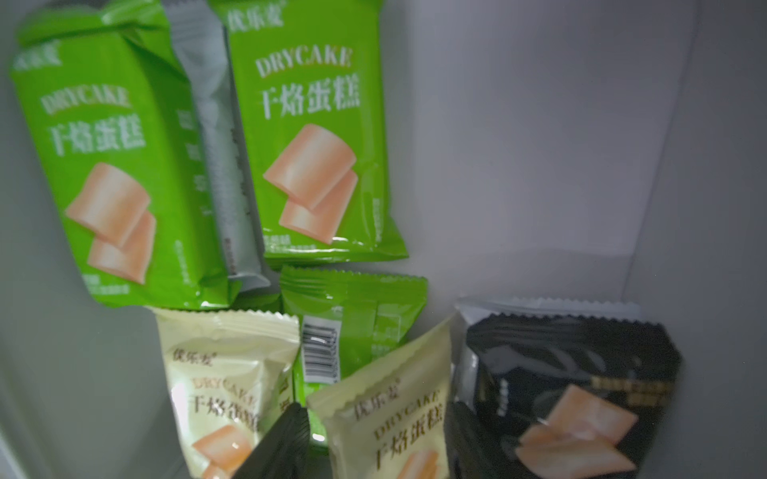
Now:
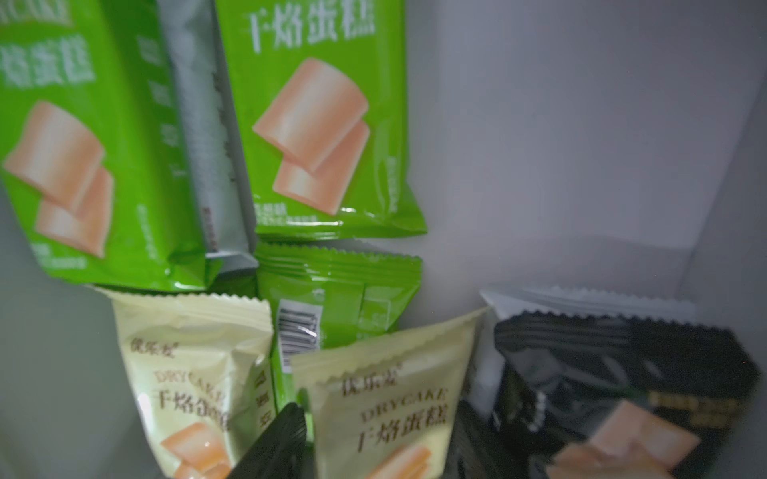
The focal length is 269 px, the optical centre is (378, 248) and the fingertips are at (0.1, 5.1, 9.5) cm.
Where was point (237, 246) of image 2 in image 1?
[252, 269]
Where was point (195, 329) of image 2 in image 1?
[231, 340]
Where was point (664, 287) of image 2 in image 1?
[611, 291]
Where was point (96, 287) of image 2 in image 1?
[142, 305]
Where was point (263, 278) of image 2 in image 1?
[288, 297]
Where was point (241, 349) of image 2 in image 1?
[272, 358]
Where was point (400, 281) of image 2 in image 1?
[408, 299]
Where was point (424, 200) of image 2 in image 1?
[406, 230]
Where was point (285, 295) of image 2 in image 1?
[307, 311]
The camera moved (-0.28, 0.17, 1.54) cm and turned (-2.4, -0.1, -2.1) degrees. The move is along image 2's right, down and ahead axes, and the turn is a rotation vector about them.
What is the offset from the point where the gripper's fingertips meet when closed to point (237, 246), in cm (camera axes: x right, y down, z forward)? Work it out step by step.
Same point in image 1: (252, 269)
Lens distortion: small
Without the rotation = (252, 269) rotated by (2.4, 0.1, 2.1) degrees = (252, 253)
Disparity in x = 252 − 237 = 15 px
Pixels from centre = 252 − 378 = -126 px
Depth = (focal length × move right − pixels from centre × move ahead) ÷ disparity = (269 × (-0.28) − (-126) × 1.54) ÷ 15 = (-75.32 − (-194.04)) ÷ 15 = 118.72 ÷ 15 = 7.9 cm
Right of the camera = (x − centre x) × depth ÷ focal length = (237 − 378) × 7.9 ÷ 269 = -4.1 cm
Down from the camera = (y − centre y) × depth ÷ focal length = (246 − 248) × 7.9 ÷ 269 = -0.1 cm
Offset = (right, down, depth) − fingertips = (-4.1, -0.1, 7.9) − (0.1, 5.1, 9.5) = (-4.2, -5.2, -1.6) cm
Between the fingers? no
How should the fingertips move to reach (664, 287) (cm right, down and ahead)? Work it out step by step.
Same point in image 1: (611, 291)
Lens distortion: small
Without the rotation = (611, 291) rotated by (2.4, 0.1, 2.1) degrees = (609, 288)
Disparity in x = 609 − 664 = -55 px
Pixels from centre = 609 − 378 = 231 px
Depth = (focal length × move right − pixels from centre × move ahead) ÷ disparity = (269 × (-0.28) − 231 × 1.54) ÷ (-55) = (-75.32 − 355.74) ÷ (-55) = -431.06 ÷ (-55) = 7.8 cm
Right of the camera = (x − centre x) × depth ÷ focal length = (664 − 378) × 7.8 ÷ 269 = 8.3 cm
Down from the camera = (y − centre y) × depth ÷ focal length = (287 − 248) × 7.8 ÷ 269 = 1.1 cm
Offset = (right, down, depth) − fingertips = (8.3, 1.1, 7.8) − (0.1, 5.1, 9.5) = (8.2, -4.0, -1.7) cm
Between the fingers? no
